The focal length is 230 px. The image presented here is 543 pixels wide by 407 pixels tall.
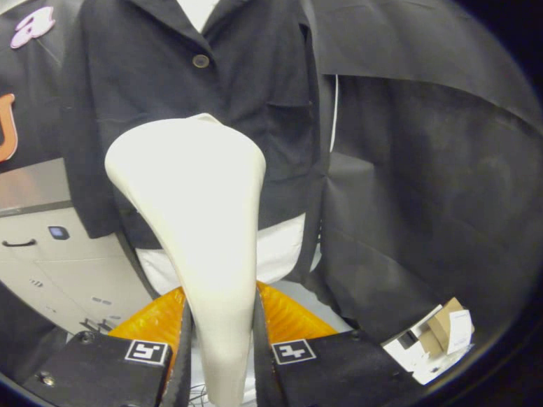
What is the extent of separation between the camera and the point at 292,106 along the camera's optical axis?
1.147ft

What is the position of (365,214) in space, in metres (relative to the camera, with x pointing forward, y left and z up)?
(0.890, -0.400, -0.055)

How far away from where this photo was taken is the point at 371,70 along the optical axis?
56.5 cm

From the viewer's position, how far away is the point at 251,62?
28.4 cm

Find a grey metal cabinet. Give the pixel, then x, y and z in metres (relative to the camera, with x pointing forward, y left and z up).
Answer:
(45, 247), at (0.266, 0.440, -0.115)

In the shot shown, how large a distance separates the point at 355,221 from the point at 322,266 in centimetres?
41.1

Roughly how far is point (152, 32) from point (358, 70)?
678 mm

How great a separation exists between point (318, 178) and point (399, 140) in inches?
17.41

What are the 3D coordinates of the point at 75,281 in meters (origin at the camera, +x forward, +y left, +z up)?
(0.341, 0.438, -0.223)

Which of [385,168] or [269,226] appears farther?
[385,168]

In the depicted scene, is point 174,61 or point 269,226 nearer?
point 174,61

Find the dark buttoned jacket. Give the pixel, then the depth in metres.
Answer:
(164, 73), 0.235 metres

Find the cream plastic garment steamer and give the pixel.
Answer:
[192, 198]

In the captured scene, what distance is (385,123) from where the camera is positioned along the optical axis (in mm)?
679

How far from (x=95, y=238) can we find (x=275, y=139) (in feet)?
1.17

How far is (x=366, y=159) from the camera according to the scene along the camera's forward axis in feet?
2.66

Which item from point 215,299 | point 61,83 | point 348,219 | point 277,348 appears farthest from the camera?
point 348,219

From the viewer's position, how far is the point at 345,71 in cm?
65.1

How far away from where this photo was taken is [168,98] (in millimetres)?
254

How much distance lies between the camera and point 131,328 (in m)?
0.07
